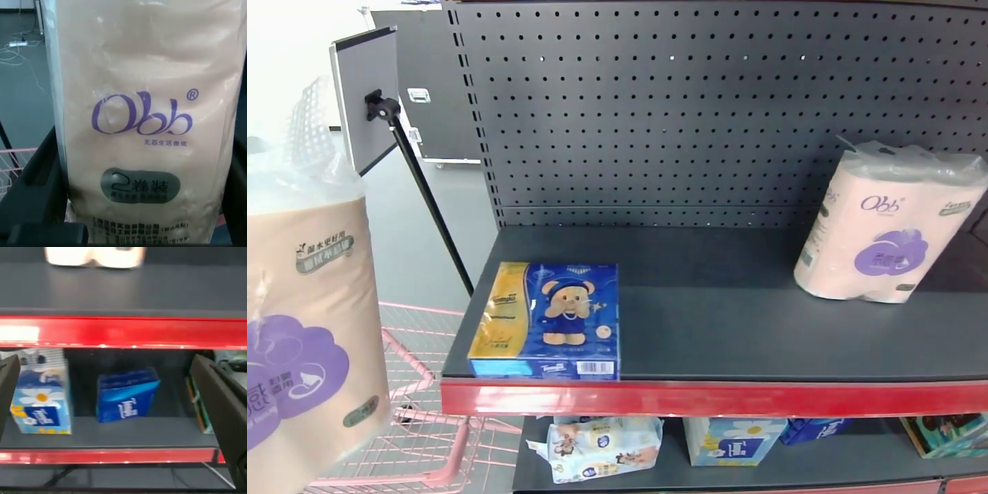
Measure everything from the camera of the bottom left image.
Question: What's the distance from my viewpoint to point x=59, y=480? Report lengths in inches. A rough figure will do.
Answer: 35

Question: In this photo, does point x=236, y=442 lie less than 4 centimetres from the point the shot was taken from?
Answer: No

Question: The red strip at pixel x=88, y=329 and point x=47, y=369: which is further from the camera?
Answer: point x=47, y=369

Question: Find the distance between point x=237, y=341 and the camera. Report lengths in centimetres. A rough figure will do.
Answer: 32

